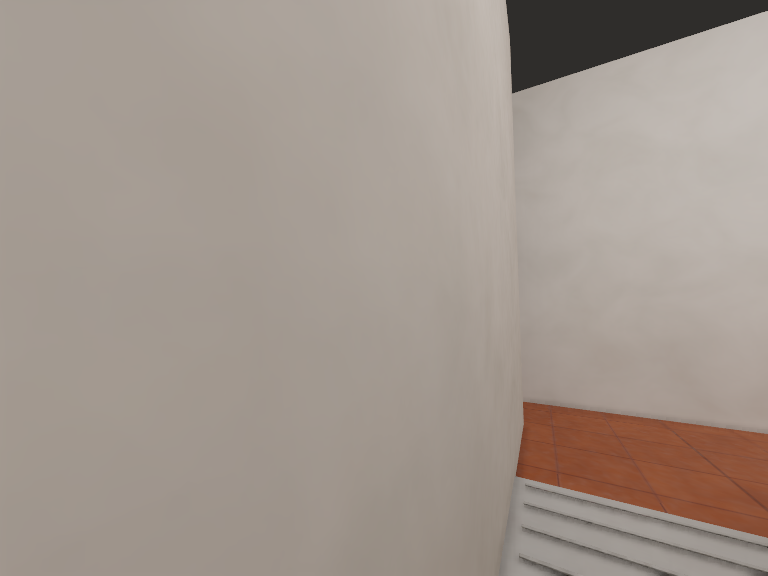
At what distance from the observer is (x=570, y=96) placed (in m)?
2.269

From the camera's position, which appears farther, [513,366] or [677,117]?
[677,117]

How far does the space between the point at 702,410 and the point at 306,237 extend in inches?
104.77

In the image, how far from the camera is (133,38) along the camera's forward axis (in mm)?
91

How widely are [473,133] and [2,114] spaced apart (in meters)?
0.677

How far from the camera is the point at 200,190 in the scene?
0.351 ft

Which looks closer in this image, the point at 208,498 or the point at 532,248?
the point at 208,498

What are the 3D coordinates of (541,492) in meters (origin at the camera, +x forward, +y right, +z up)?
(1.015, 0.553, -0.717)

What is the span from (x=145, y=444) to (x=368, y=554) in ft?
0.598

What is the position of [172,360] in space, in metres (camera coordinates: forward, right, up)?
(0.097, -0.071, -0.024)

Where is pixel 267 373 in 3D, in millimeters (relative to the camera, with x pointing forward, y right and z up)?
(130, -52, -38)

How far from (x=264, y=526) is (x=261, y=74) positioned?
0.202 meters

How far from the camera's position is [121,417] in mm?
85

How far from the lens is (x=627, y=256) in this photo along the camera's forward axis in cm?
200.4

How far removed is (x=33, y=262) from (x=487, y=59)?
1.122 metres

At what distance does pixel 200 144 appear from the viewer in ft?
0.353

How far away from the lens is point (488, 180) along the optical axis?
78.9 cm

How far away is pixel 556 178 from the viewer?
225.8cm

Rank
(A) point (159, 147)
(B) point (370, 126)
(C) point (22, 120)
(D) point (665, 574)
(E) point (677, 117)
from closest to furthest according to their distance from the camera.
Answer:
1. (C) point (22, 120)
2. (A) point (159, 147)
3. (B) point (370, 126)
4. (D) point (665, 574)
5. (E) point (677, 117)

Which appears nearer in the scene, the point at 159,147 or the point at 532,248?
the point at 159,147

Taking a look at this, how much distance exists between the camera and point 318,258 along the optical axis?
6.43 inches

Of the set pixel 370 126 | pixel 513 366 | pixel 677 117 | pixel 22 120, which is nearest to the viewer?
pixel 22 120

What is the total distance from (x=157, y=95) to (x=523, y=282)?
2.497 meters
